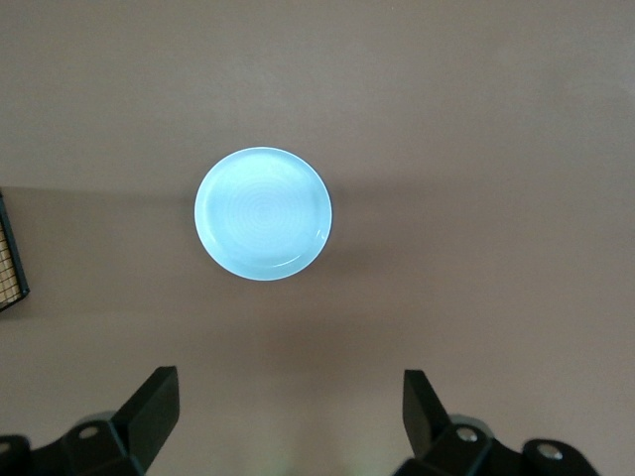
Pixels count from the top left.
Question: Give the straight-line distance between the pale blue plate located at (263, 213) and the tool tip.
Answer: 39.4 cm

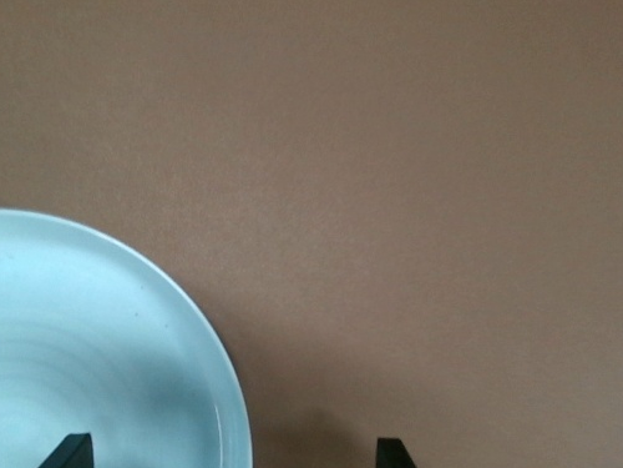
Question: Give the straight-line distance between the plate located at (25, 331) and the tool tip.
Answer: 9.7 cm

